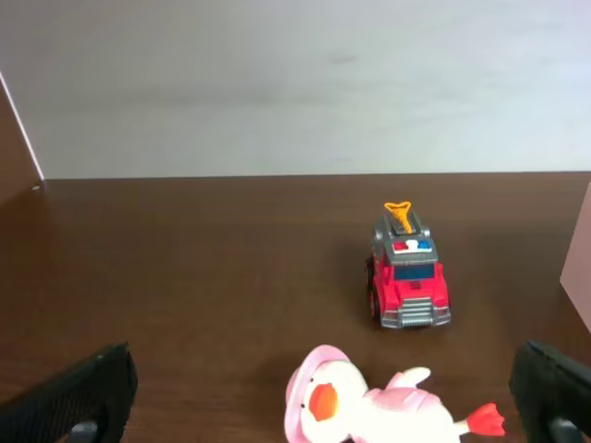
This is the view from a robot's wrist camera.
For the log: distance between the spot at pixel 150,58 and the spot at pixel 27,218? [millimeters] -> 288 millimeters
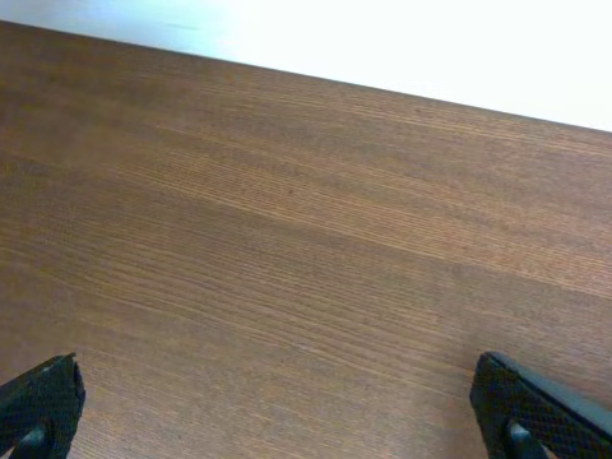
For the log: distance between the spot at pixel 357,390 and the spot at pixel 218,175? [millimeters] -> 223 millimeters
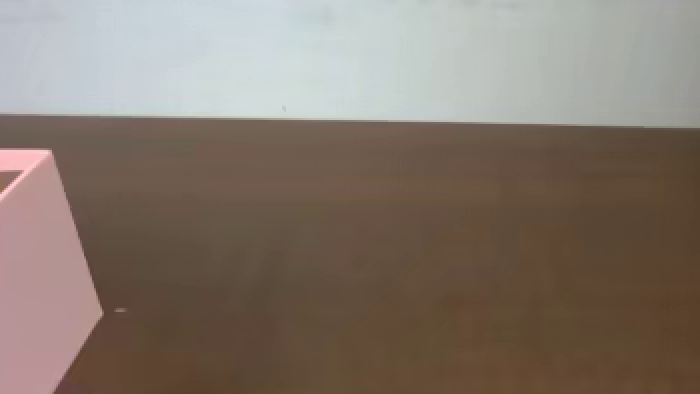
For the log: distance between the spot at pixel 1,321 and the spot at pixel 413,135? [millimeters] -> 373 millimeters
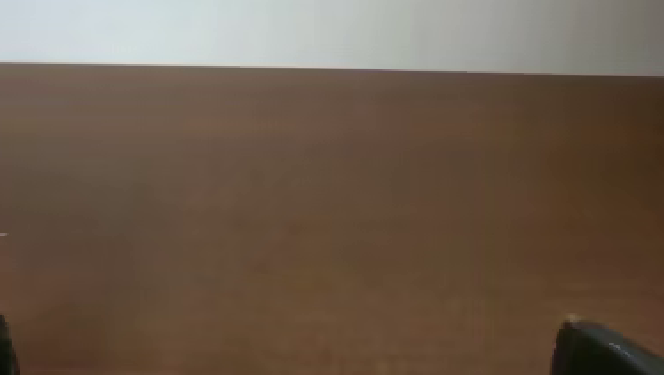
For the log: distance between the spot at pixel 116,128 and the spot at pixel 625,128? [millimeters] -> 459 millimeters
